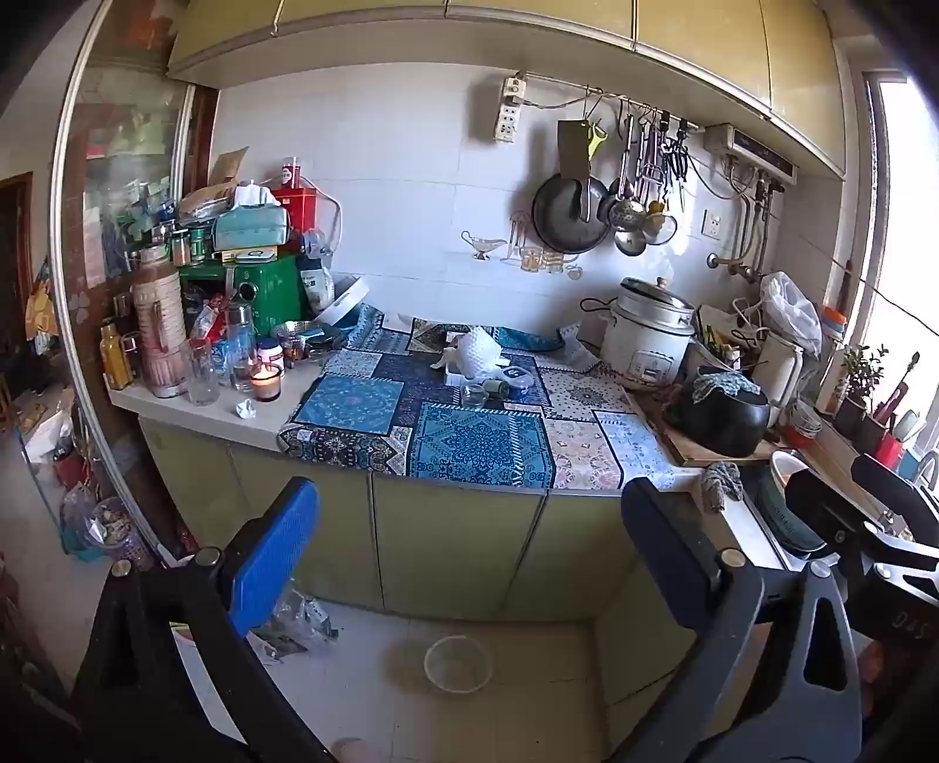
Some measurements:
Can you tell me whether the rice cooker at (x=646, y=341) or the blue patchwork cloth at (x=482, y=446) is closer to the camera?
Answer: The blue patchwork cloth is the nearer one.
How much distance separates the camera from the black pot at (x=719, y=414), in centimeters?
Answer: 61.4 centimeters from the camera.
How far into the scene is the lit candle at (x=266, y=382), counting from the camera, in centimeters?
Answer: Roughly 62.1 centimeters from the viewpoint.
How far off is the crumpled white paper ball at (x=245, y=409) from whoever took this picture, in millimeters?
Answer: The depth is 576 millimeters.
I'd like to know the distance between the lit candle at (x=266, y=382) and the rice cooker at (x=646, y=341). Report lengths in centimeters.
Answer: Looks like 83.9 centimeters.
